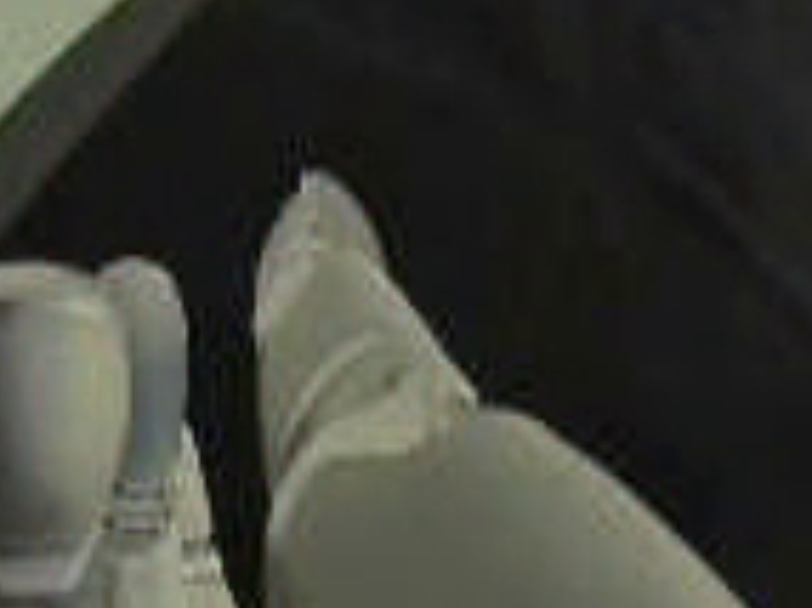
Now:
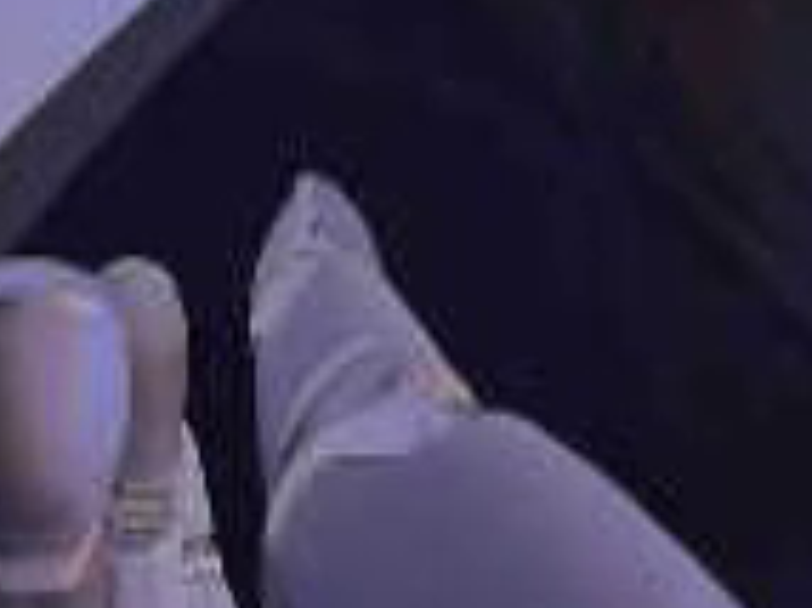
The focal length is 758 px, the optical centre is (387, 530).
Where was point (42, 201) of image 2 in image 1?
[25, 195]
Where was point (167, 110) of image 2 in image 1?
[156, 102]
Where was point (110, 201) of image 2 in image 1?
[98, 193]
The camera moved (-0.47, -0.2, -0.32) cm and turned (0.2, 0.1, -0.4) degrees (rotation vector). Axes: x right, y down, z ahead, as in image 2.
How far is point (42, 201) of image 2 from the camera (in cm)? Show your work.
Match in image 1: (25, 195)
Lens distortion: too large to triangulate
Estimated depth ≈ 30.6 cm
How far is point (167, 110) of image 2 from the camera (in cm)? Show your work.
Match in image 1: (156, 102)
Lens distortion: too large to triangulate
Estimated depth ≈ 35.4 cm
